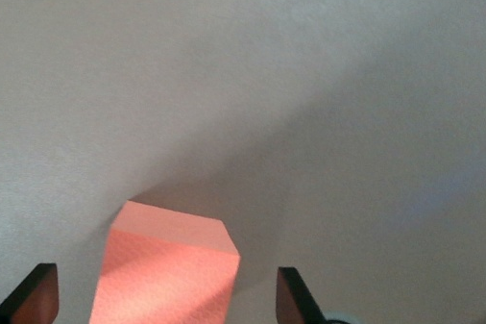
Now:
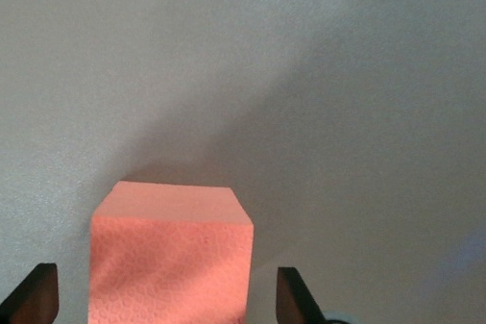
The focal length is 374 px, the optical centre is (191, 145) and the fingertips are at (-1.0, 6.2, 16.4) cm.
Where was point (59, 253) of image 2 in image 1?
[63, 255]
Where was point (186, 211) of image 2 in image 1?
[185, 236]
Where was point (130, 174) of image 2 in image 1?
[138, 195]
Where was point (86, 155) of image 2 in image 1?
[104, 172]
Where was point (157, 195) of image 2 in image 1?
[160, 218]
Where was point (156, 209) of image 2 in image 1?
[160, 230]
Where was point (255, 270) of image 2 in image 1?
[236, 294]
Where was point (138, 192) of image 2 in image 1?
[145, 213]
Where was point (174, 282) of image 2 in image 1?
[168, 293]
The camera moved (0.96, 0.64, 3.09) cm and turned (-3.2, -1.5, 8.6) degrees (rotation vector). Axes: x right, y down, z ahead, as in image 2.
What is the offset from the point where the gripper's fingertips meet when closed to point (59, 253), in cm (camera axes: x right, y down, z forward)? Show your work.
In image 1: (63, 255)
Lens distortion: small
Corrected for the turn = (63, 255) rotated by (3.2, 1.5, -8.6) degrees = (92, 249)
Disparity in x = 92 - 59 = 33 px
Pixels from centre = 92 - 191 = -99 px
Depth = (focal length * move right - pixels from centre * move ahead) / disparity = (374 * 0.96 - (-99) * 3.09) / 33 = (359.04 - (-305.91)) / 33 = 664.95 / 33 = 20.2 cm
Right of the camera = (x - centre x) * depth / focal length = (59 - 191) * 20.2 / 374 = -7.1 cm
Down from the camera = (y - centre y) * depth / focal length = (253 - 145) * 20.2 / 374 = 5.8 cm
From the fingertips = (right, down, depth) - fingertips = (-7.1, 5.8, 20.2) - (-1.0, 6.2, 16.4) = (-6.1, -0.4, 3.8) cm
Between the fingers? no
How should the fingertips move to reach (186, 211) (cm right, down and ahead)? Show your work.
In image 1: (185, 236)
Lens distortion: small
Corrected for the turn = (185, 236) rotated by (3.2, 1.5, -8.6) degrees = (207, 213)
Disparity in x = 207 - 186 = 21 px
Pixels from centre = 207 - 191 = 16 px
Depth = (focal length * move right - pixels from centre * move ahead) / disparity = (374 * 0.96 - 16 * 3.09) / 21 = (359.04 - 49.44) / 21 = 309.6 / 21 = 14.7 cm
Right of the camera = (x - centre x) * depth / focal length = (186 - 191) * 14.7 / 374 = -0.2 cm
Down from the camera = (y - centre y) * depth / focal length = (211 - 145) * 14.7 / 374 = 2.6 cm
From the fingertips = (right, down, depth) - fingertips = (-0.2, 2.6, 14.7) - (-1.0, 6.2, 16.4) = (0.8, -3.6, -1.7) cm
Between the fingers? no
